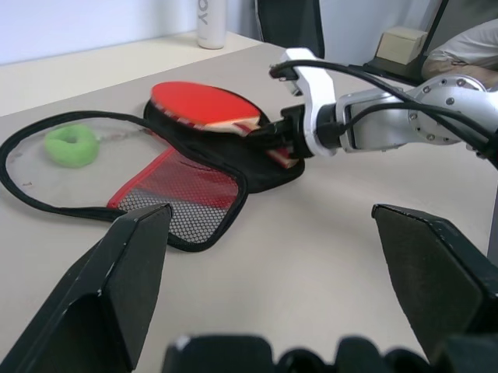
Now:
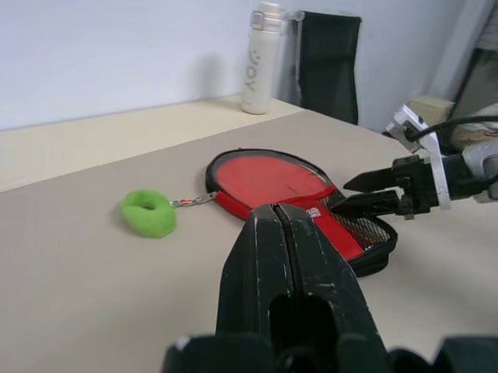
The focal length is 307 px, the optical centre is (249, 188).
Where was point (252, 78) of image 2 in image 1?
[204, 10]
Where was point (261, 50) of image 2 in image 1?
out of view
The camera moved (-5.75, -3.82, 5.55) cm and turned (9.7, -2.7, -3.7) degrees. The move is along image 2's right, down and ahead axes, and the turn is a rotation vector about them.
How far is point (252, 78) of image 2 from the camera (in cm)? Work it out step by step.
In image 1: (204, 10)
Lens distortion: small
Without the rotation = (204, 10) rotated by (-9.7, 2.7, 3.7) degrees = (231, 73)
Shift in x = 231 − 252 = -21 px
Pixels from centre = 231 − 249 = -18 px
Depth = (focal length × move right − pixels from centre × move ahead) ÷ shift = (307 × (-5.75) − (-18) × 5.55) ÷ (-21) = (-1765.25 − (-99.9)) ÷ (-21) = -1665.35 ÷ (-21) = 79.3 cm
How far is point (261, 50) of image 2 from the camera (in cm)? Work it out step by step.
In image 1: out of view, so can't triangulate
Depth ≈ 74.8 cm
